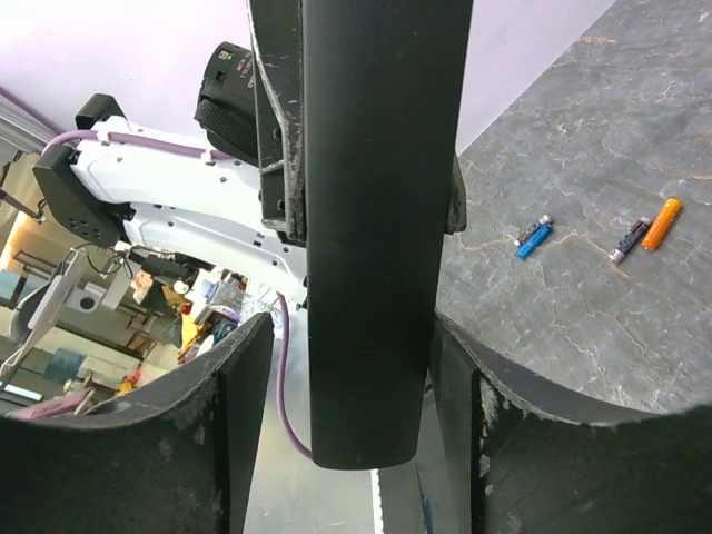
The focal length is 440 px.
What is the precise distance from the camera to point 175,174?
13.90 inches

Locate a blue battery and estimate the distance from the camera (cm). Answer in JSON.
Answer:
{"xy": [534, 236], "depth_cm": 43.4}

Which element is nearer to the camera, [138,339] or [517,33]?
[517,33]

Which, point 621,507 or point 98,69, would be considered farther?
point 98,69

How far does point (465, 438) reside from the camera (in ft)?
0.33

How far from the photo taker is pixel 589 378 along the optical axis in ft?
1.08

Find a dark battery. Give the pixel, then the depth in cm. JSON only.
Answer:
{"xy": [628, 241], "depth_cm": 35.0}

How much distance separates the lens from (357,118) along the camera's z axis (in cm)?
10.1

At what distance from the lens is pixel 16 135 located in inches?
24.05

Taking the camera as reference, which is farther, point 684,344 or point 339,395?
point 684,344

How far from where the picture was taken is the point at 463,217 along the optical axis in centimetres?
11.8

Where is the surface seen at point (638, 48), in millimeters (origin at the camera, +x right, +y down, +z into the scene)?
(303, -234, 459)

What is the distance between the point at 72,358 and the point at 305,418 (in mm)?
5105

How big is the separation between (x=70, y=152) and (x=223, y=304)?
0.47 meters

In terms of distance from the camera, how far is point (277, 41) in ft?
0.53

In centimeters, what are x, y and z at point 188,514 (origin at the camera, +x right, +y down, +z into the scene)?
(-2.8, 4.2, 7.4)

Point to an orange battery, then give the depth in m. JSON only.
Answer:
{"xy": [660, 223], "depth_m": 0.334}

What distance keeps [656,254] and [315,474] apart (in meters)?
0.44

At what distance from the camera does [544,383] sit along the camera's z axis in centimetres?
8.7

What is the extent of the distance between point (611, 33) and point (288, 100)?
0.53 metres
